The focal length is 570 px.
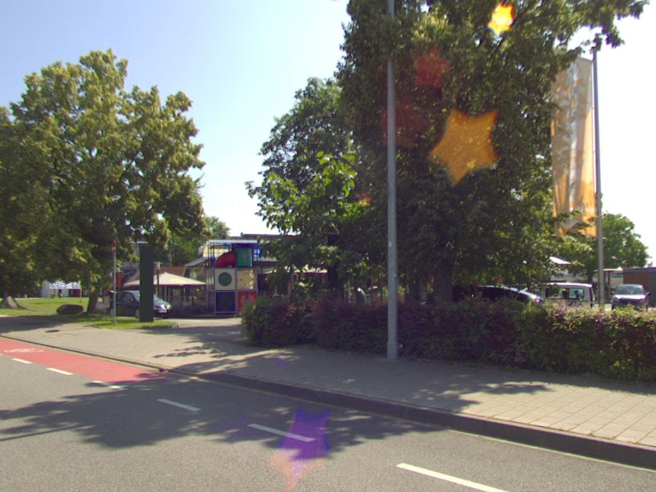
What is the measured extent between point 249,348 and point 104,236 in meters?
12.6

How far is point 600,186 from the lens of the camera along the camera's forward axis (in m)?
11.7

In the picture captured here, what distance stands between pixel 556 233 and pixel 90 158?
19.2 metres

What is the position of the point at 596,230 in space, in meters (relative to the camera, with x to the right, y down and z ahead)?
(5.41, -0.29, 11.66)

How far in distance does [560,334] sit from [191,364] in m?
6.57

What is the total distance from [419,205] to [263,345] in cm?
499

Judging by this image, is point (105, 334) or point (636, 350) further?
point (105, 334)

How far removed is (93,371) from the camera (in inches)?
410

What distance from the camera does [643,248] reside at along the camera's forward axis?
7289cm

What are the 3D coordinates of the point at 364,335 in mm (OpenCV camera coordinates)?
(688, 1659, 10851)

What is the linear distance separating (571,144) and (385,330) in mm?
5152

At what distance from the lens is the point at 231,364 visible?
409 inches

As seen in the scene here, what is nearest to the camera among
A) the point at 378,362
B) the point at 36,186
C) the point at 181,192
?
the point at 378,362

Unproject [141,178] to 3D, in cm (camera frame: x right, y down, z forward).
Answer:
(-751, -263, 2289)

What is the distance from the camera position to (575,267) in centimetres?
1257

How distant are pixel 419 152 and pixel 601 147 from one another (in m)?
3.91

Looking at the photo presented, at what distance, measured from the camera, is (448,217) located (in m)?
10.8

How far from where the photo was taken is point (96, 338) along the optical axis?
1663cm

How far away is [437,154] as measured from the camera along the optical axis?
11.0m

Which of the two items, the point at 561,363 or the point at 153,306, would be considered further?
the point at 153,306

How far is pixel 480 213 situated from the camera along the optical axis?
10099mm

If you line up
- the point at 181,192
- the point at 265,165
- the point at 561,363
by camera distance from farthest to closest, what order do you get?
the point at 181,192
the point at 265,165
the point at 561,363

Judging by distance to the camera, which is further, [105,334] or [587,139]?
[105,334]
